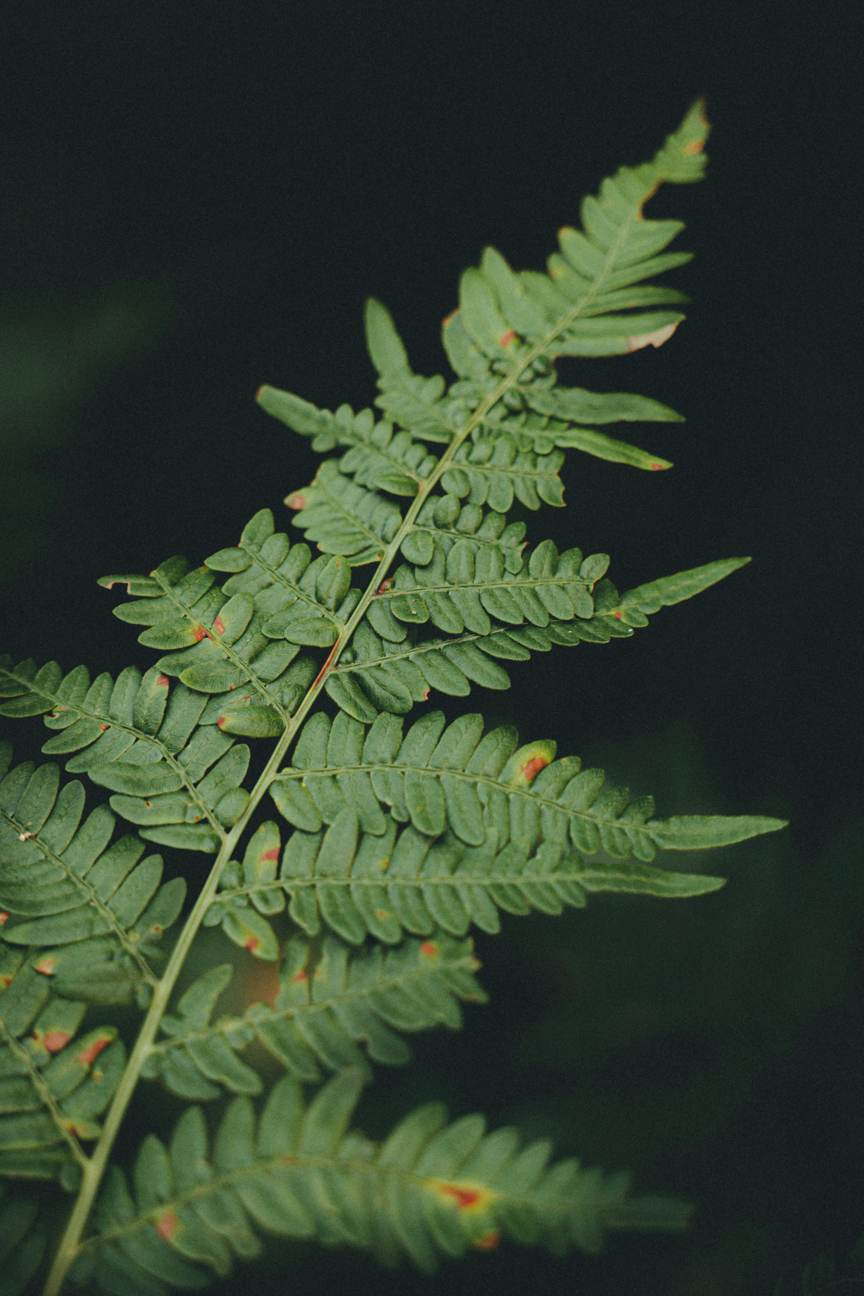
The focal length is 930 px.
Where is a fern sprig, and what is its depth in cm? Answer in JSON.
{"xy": [343, 1192], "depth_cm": 12.4}
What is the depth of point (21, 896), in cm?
15.0
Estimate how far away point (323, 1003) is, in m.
0.14
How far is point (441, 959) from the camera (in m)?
0.14
